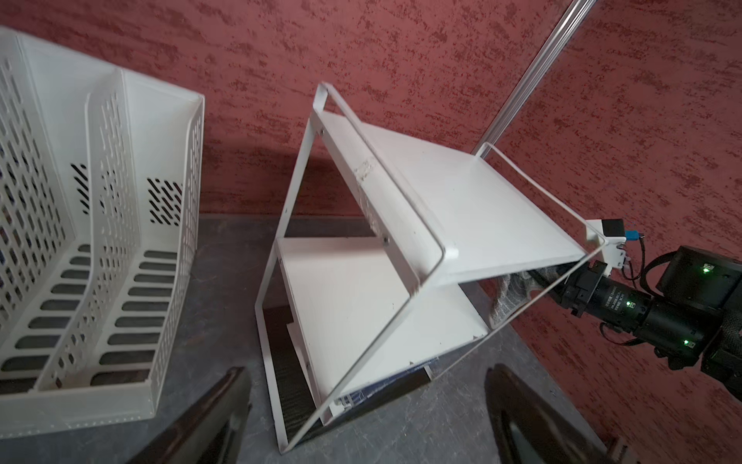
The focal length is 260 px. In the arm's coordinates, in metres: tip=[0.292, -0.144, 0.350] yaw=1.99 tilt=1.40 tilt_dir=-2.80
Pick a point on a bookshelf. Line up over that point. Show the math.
Bookshelf: at (462, 200)
Spot straight below the gripper: below the picture
Offset right in the picture ≈ 0.103 m
Offset up in the picture ≈ 0.180 m
Picture right, in the arm's axes = (cos(yaw), sin(yaw)) = (cos(1.99), sin(1.99)) = (-0.407, 0.913)
Picture up, in the arm's axes = (-sin(yaw), cos(yaw)) = (-0.913, -0.407)
Move = offset right × picture right + offset up × picture up = 0.103 × (-0.407, 0.913) + 0.180 × (-0.913, -0.407) = (-0.206, 0.021) m
Target = tip + move = (0.292, -0.144) + (-0.206, 0.021) = (0.086, -0.123) m
Length of the move = √((-0.206)² + 0.021²) = 0.207 m
Lined up before the move (within 0.02 m)? 0.207 ≥ 0.02, so no
